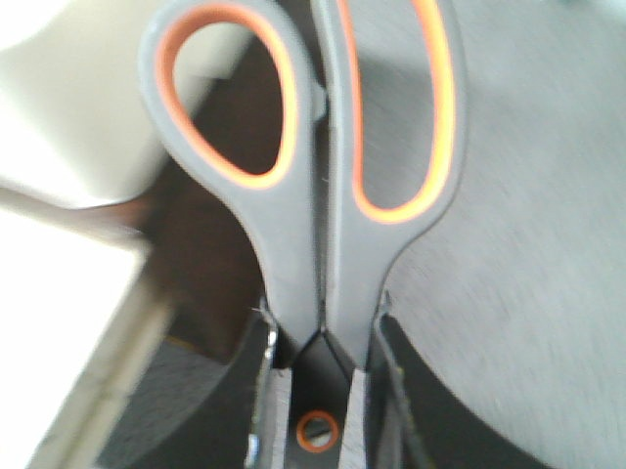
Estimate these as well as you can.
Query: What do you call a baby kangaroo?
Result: A joey
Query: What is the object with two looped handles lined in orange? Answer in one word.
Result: Scissors
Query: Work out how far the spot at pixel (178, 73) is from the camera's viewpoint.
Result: 7.7 inches, roughly.
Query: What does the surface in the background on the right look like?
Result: A plain, blurry grey surface
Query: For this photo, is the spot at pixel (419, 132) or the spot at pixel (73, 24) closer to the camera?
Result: The spot at pixel (73, 24), by the look of it.
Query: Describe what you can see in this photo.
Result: A pair of scissors with grey and orange handles is seen close up, with dark gripper fingers around its lower part. Behind it, out of focus, are a grey surface on the right, a dark brown area and some pale objects on the left.
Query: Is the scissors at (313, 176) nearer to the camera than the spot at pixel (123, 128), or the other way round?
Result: That's the scissors at (313, 176).
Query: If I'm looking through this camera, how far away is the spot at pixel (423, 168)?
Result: The spot at pixel (423, 168) sits about 17.8 inches away.
